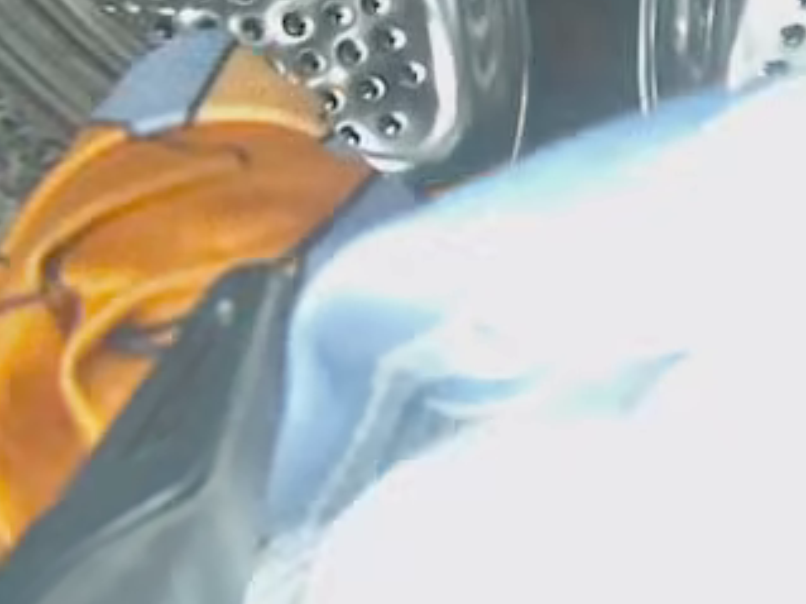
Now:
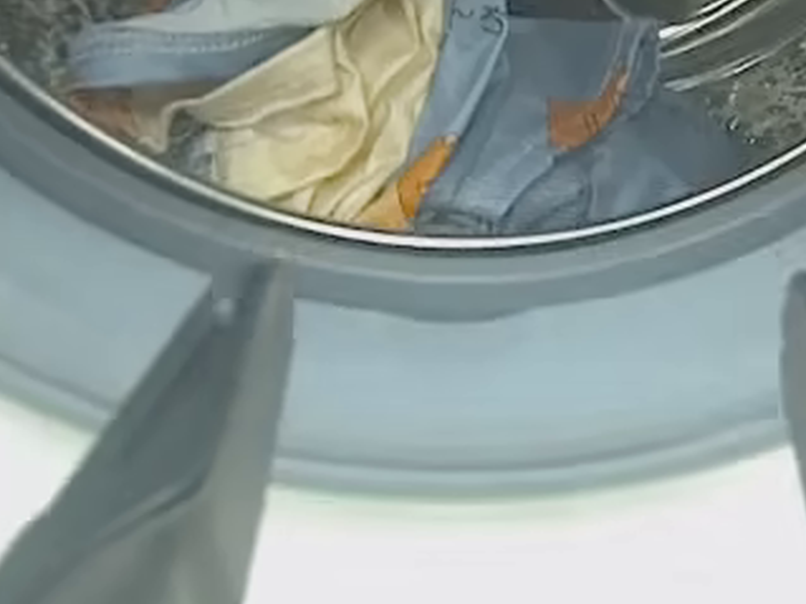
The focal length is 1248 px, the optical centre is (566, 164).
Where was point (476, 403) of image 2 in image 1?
out of view
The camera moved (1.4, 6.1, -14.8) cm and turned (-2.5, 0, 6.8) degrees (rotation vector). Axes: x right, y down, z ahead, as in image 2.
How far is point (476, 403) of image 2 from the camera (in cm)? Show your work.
In image 1: out of view, so can't triangulate
Estimated depth ≈ 28.4 cm
